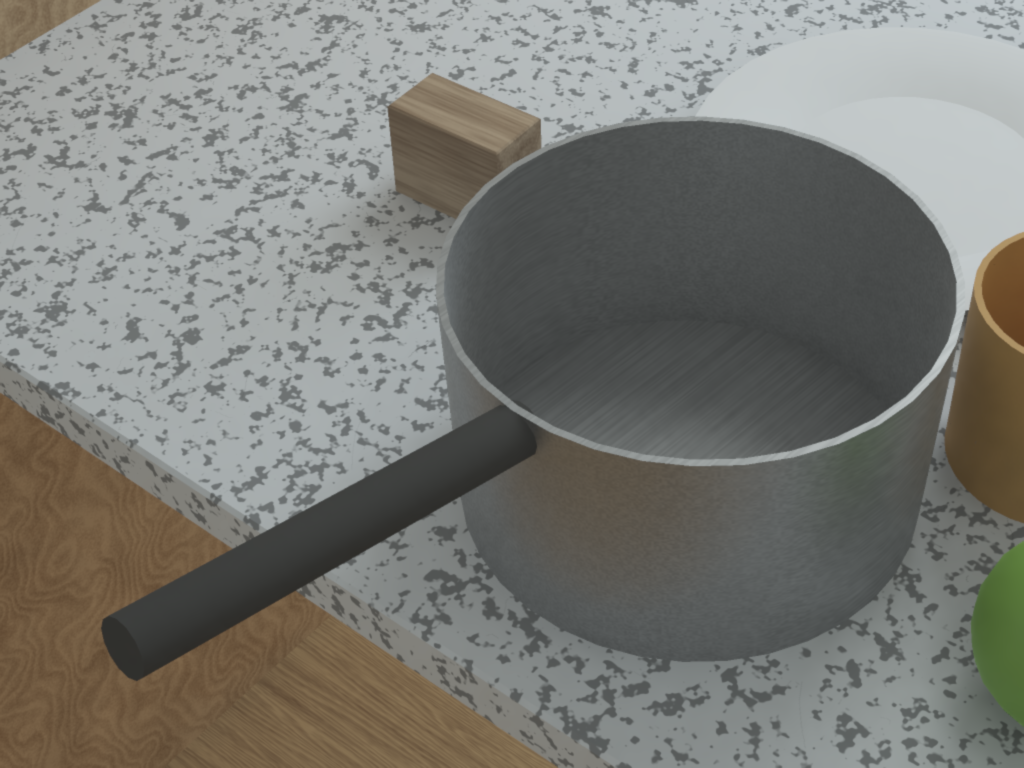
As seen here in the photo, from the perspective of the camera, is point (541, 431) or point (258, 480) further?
point (258, 480)

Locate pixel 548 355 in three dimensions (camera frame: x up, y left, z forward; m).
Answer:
(0.013, -0.017, 0.818)

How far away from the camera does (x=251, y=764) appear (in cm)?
146.2

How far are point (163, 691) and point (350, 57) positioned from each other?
0.620 m

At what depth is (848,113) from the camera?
3.082 ft

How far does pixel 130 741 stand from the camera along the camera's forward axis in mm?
1408

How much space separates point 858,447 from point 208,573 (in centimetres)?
22.9

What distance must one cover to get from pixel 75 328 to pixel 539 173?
246 millimetres

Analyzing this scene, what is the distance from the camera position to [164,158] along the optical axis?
3.083 ft

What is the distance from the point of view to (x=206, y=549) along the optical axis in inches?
54.17

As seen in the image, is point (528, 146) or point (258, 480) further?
point (528, 146)

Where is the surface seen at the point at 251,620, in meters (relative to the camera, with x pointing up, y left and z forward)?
(-0.193, 0.212, 1.470)

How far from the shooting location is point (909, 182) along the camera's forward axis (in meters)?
0.897

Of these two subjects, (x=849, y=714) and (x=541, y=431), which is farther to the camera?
(x=849, y=714)

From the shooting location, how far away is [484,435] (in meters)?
0.627

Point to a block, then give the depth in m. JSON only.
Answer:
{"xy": [454, 142], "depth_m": 0.859}

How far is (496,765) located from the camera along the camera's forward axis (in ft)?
4.767

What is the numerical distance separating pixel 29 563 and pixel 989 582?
755mm
